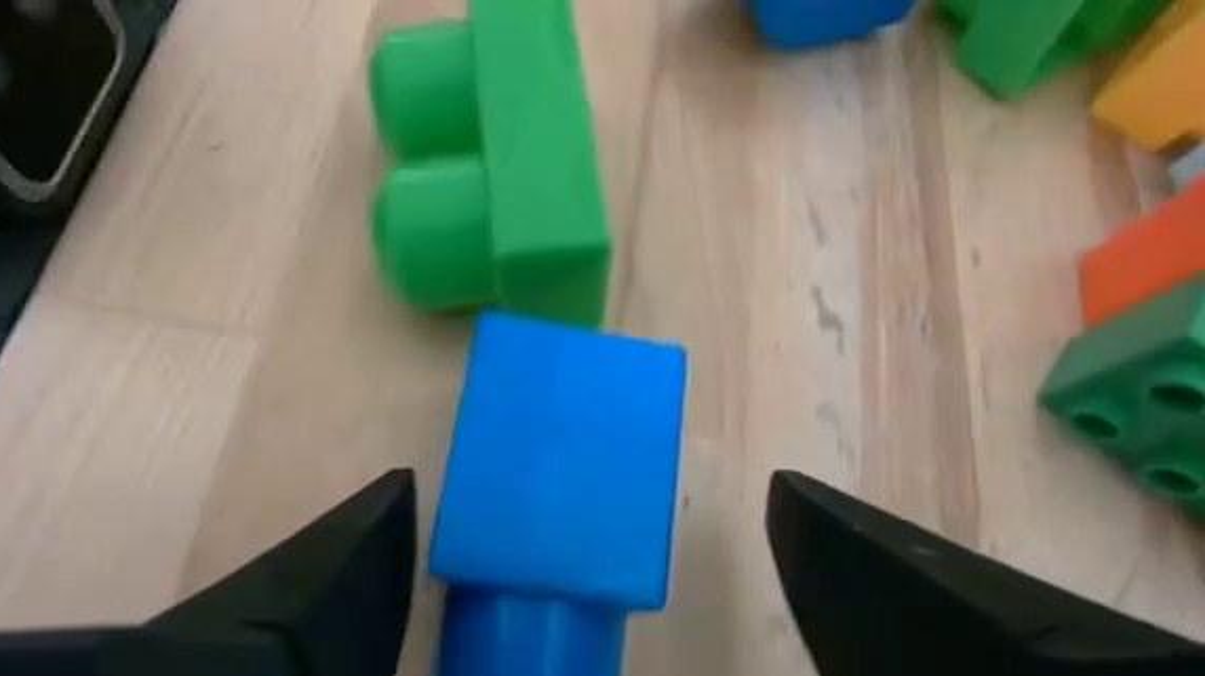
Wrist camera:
Towing the orange brick @ (1151, 102) and the blue brick @ (557, 506) away from the lens together, is the orange brick @ (1151, 102) the trailing one?
A. no B. yes
A
If a divider were set up midway between the blue brick @ (557, 506) and the orange brick @ (1151, 102), which compartment would the blue brick @ (557, 506) end up in, from the camera's view: left or right?
A. right B. left
B
If the arm is centered on the orange brick @ (1151, 102) and needs to be centered on the blue brick @ (557, 506), does it move left or right in the camera view?
A. right B. left
B
